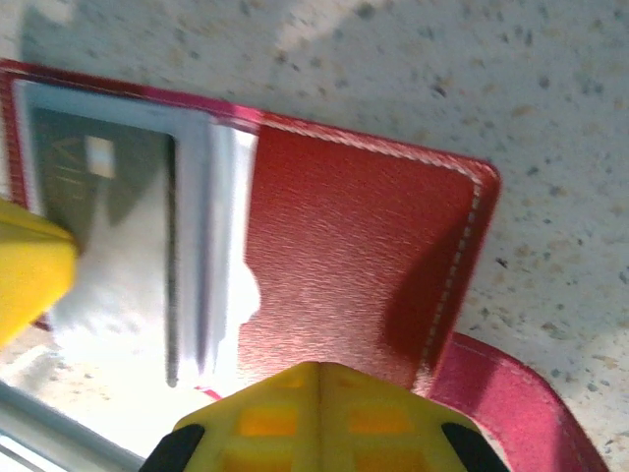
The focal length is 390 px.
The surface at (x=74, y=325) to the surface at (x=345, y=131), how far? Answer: About 12.1 centimeters.
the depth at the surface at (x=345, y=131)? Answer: About 9.5 centimeters.
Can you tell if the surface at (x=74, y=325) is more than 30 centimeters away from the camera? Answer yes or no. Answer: No.
